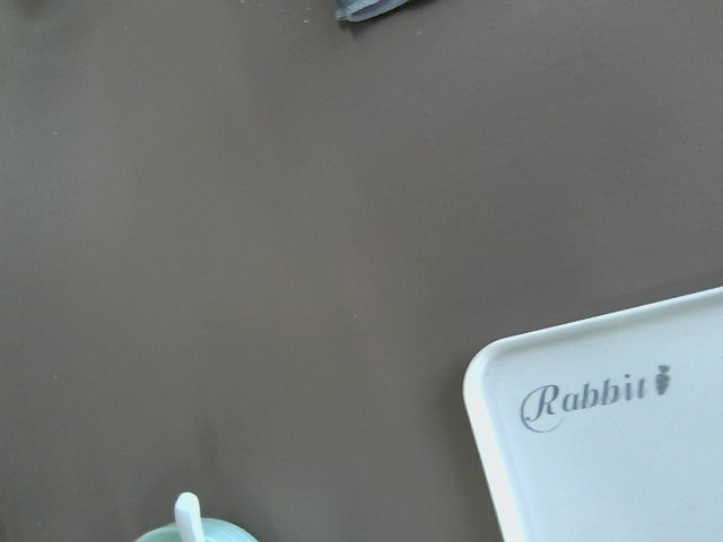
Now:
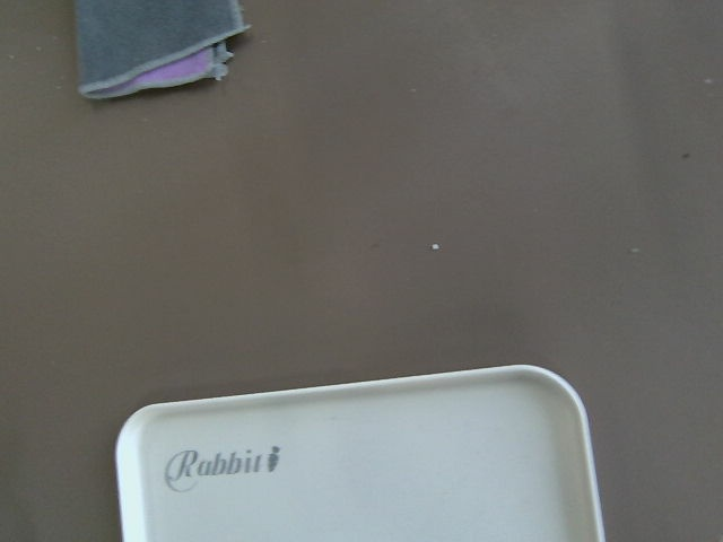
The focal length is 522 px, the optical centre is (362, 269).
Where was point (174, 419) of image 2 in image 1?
[522, 354]
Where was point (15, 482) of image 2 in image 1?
[333, 450]
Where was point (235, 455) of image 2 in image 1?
[609, 383]
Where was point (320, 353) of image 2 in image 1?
[705, 249]
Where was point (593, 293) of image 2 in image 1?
out of view
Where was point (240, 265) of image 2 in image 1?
[575, 168]
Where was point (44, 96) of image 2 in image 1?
[291, 34]
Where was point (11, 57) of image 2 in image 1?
[244, 2]
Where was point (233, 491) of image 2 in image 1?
[614, 424]
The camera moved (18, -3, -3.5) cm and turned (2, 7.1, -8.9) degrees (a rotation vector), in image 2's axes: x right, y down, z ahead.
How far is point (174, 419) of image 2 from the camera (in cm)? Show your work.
Same point in image 1: (522, 354)
Lens distortion: small
With the camera's turn undone = (522, 354) rotated by (-2, -7.1, 8.9) degrees = (439, 388)
Disparity in x = 439 - 174 = 265 px
Pixels from centre = 439 - 362 = 77 px
Depth = (focal length · move right - pixels from centre · move ahead) / disparity = (522 · 18 - 77 · (-3.5)) / 265 = (9396 - (-269.5)) / 265 = 9665.5 / 265 = 36.5 cm
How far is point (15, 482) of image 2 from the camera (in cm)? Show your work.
Same point in image 1: (333, 450)
Lens distortion: small
With the camera's turn undone = (333, 450) rotated by (-2, -7.1, 8.9) degrees = (237, 462)
Disparity in x = 237 - 15 = 222 px
Pixels from centre = 237 - 362 = -125 px
Depth = (focal length · move right - pixels from centre · move ahead) / disparity = (522 · 18 - (-125) · (-3.5)) / 222 = (9396 - 437.5) / 222 = 8958.5 / 222 = 40.4 cm
